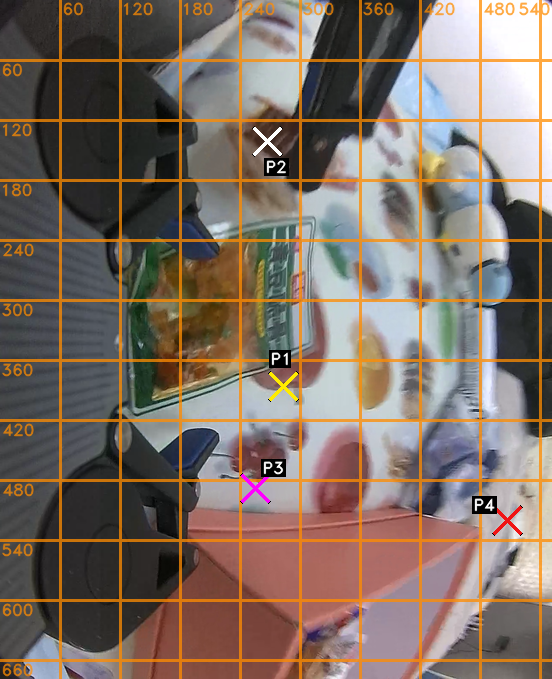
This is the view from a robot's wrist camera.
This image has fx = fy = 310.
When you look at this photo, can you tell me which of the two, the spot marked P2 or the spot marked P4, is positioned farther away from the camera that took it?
The spot marked P4
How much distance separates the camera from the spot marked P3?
Approx. 214 mm
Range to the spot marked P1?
Approx. 232 mm
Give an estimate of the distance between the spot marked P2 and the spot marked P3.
Approx. 229 mm
